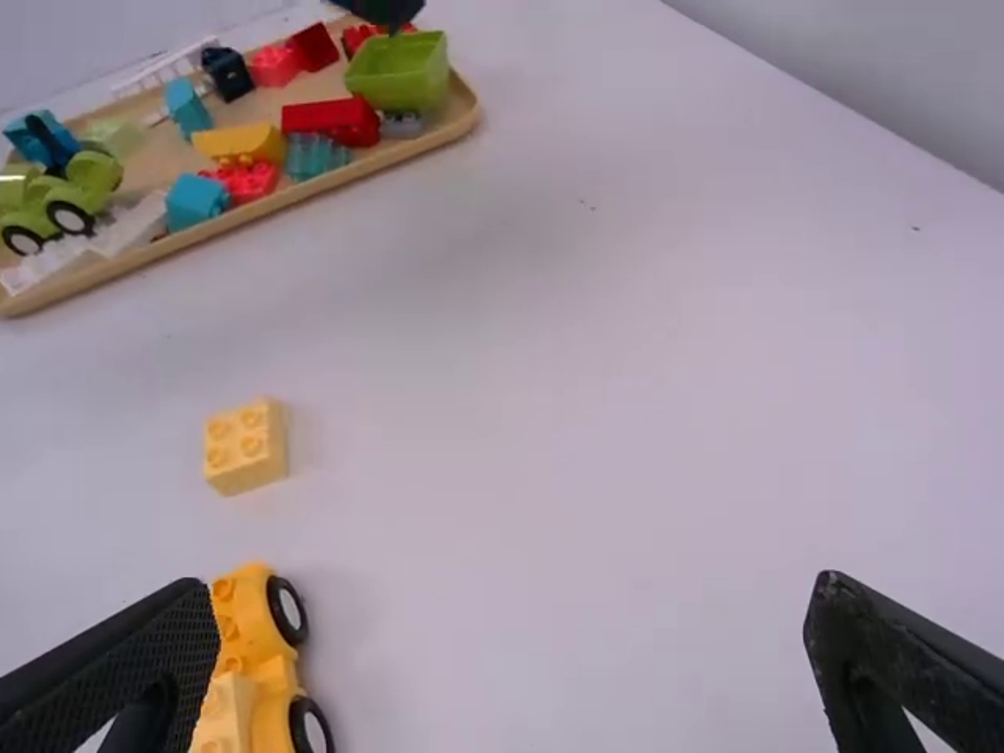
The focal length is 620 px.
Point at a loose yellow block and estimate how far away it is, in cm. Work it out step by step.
Location: (243, 446)
Endpoints: (246, 405), (246, 491)
Apparent size = 491 - 405 = 86 px
Real size ≈ 4.0 cm
Distance = focal length · real size / apparent size = 620 · 4.0 / 86 = 28.8 cm
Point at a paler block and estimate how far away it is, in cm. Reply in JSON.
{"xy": [225, 719], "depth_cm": 18.9}
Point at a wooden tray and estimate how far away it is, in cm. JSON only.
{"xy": [468, 116], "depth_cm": 43.7}
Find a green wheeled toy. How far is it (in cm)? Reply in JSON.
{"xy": [69, 201], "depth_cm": 41.2}
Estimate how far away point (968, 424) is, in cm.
24.6
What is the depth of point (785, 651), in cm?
20.8
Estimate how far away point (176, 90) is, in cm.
50.7
